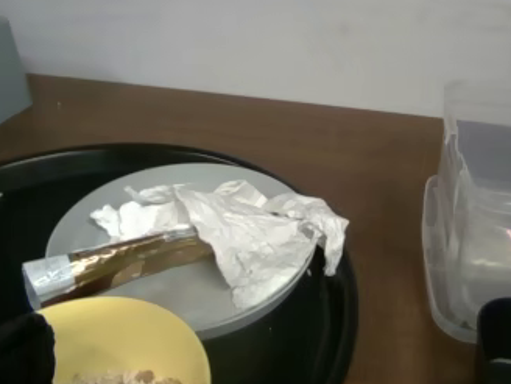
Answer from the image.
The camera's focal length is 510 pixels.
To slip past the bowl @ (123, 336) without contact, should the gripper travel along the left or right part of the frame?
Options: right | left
right

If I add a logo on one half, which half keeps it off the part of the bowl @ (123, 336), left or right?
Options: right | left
right

